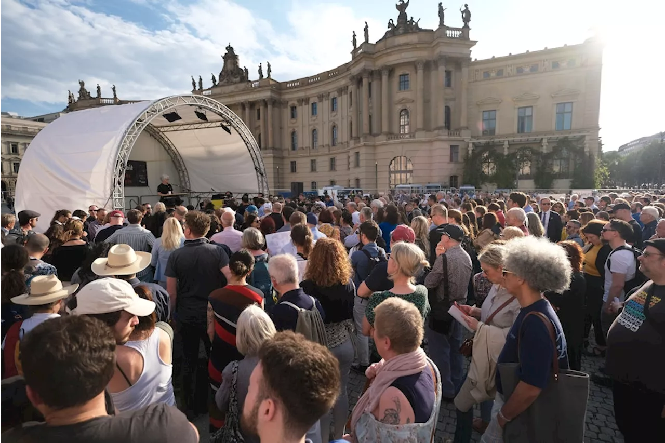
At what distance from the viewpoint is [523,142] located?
36.2m

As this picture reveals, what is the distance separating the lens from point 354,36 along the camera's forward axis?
1634 inches

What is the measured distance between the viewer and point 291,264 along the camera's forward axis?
10.7ft

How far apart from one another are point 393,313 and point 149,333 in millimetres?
1682

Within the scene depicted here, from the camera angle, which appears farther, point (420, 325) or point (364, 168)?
point (364, 168)

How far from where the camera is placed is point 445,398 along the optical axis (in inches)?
174

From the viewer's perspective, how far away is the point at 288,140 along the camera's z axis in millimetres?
51219

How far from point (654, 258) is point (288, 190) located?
46155mm

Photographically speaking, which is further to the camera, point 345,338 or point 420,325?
point 345,338

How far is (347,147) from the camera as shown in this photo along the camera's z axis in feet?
145

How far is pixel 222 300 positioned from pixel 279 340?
184 centimetres

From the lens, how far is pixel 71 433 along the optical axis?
136 centimetres

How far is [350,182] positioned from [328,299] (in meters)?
40.2

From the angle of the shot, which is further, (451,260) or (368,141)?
(368,141)

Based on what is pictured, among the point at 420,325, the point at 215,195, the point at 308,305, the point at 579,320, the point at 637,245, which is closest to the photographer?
the point at 420,325

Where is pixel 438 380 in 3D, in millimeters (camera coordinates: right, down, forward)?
(701, 1053, 2307)

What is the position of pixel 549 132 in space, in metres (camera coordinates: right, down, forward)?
(22.07, -9.02, 35.47)

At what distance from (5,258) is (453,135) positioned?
38.3 metres

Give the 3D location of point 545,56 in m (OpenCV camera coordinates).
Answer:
(21.76, -16.86, 35.66)

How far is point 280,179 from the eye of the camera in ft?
170

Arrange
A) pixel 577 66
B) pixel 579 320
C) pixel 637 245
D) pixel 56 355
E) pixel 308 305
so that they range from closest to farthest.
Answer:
pixel 56 355 → pixel 308 305 → pixel 579 320 → pixel 637 245 → pixel 577 66

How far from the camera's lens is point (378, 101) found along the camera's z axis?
39062mm

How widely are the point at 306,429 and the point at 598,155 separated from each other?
147ft
